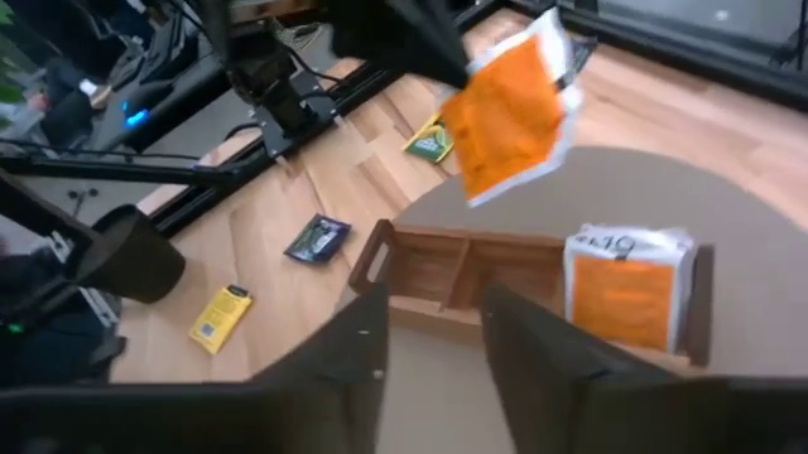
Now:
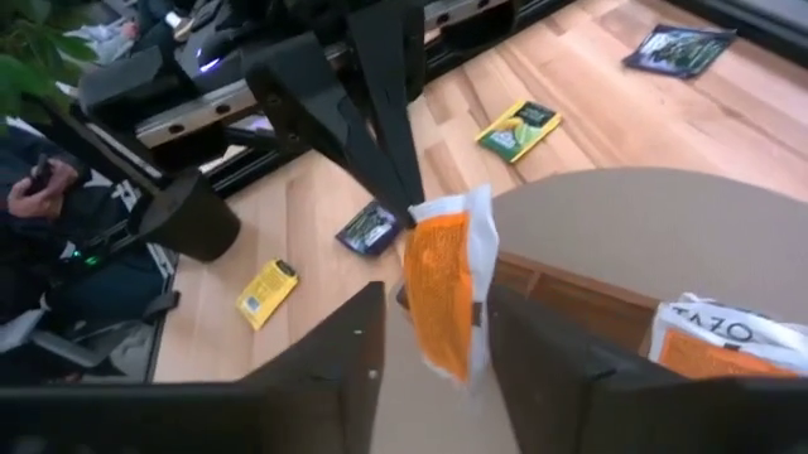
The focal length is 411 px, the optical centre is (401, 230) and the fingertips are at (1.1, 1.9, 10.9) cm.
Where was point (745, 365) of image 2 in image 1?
[633, 268]
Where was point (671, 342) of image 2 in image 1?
[579, 266]
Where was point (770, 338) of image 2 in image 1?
[647, 243]
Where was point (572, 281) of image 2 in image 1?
[495, 240]
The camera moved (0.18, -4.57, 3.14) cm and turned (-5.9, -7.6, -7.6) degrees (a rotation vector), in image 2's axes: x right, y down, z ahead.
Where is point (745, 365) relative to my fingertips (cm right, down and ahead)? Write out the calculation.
Same point in image 1: (633, 268)
Lens distortion: small
With the camera's turn undone = (633, 268) rotated by (5.9, 7.6, 7.6) degrees = (704, 264)
Disparity in y = 264 − 365 = -101 px
Pixels from centre = 264 − 230 = 34 px
Depth = (focal length × move down − pixels from centre × move ahead) ÷ disparity = (411 × (-4.57) − 34 × 3.14) ÷ (-101) = (-1878.27 − 106.76) ÷ (-101) = -1985.03 ÷ (-101) = 19.7 cm
Right of the camera ≈ 16.8 cm
Down from the camera ≈ 6.6 cm
From the fingertips = (right, down, depth) − fingertips = (16.8, 6.6, 19.7) − (1.1, 1.9, 10.9) = (15.7, 4.7, 8.8) cm
Between the fingers? no
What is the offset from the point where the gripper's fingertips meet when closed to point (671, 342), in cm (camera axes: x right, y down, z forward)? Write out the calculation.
Same point in image 1: (579, 266)
Lens distortion: small
With the camera's turn undone = (579, 266) rotated by (5.9, 7.6, 7.6) degrees = (642, 253)
Disparity in y = 253 − 342 = -89 px
Pixels from centre = 253 − 230 = 23 px
Depth = (focal length × move down − pixels from centre × move ahead) ÷ disparity = (411 × (-4.57) − 23 × 3.14) ÷ (-89) = (-1878.27 − 72.22) ÷ (-89) = -1950.49 ÷ (-89) = 21.9 cm
Right of the camera ≈ 14.6 cm
Down from the camera ≈ 6.1 cm
From the fingertips = (right, down, depth) − fingertips = (14.6, 6.1, 21.9) − (1.1, 1.9, 10.9) = (13.5, 4.2, 11.0) cm
Between the fingers? no
